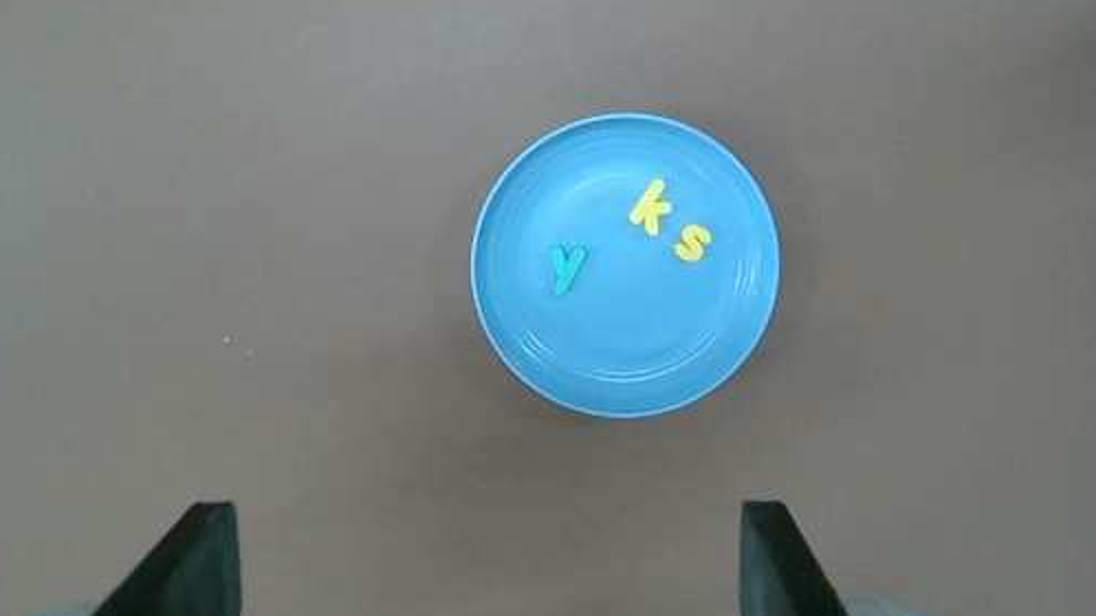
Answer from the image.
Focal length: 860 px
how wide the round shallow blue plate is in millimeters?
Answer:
198mm.
